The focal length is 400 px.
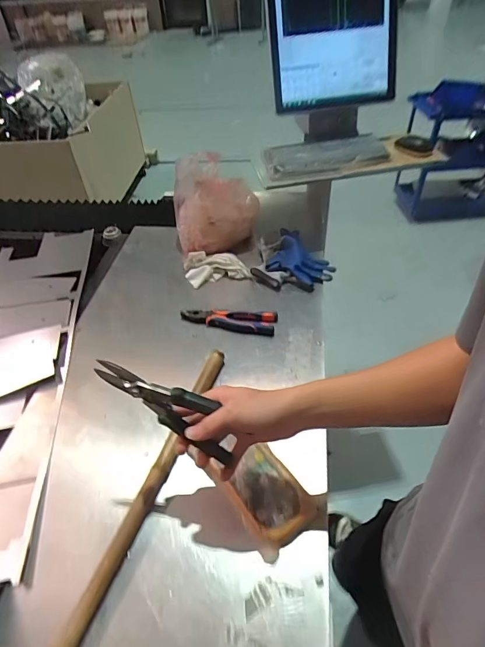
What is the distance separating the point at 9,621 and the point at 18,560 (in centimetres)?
6.4

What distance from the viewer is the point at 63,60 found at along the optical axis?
1.86 meters

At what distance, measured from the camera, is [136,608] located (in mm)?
469

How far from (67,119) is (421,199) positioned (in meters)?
1.92

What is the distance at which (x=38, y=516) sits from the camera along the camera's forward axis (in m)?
0.55

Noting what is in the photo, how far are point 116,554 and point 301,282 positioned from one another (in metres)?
0.60

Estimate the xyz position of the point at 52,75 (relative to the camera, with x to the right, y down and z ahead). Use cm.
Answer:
(-86.7, -113.3, 183.4)

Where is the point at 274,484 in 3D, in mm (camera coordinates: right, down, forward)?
(44, 220, 551)

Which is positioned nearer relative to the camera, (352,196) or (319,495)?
(319,495)

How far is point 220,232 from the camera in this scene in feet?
3.05

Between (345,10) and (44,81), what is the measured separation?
136.0cm

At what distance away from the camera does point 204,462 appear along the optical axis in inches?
19.54

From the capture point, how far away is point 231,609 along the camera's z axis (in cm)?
47.3

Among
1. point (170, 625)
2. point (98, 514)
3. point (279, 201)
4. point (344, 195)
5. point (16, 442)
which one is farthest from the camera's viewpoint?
point (344, 195)

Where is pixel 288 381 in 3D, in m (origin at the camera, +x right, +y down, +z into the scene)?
(0.081, 0.103, 0.710)

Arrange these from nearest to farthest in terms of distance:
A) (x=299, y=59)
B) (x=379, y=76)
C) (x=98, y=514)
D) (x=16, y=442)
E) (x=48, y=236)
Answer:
(x=98, y=514) < (x=16, y=442) < (x=299, y=59) < (x=379, y=76) < (x=48, y=236)

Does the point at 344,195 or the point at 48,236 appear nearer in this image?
the point at 48,236

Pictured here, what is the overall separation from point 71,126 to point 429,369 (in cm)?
223.4

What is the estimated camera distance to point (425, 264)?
85.96 inches

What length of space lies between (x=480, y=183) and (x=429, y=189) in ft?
1.00

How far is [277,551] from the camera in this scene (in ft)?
1.66

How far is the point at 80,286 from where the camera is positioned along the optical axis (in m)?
0.90

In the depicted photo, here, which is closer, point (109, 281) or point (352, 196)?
point (109, 281)
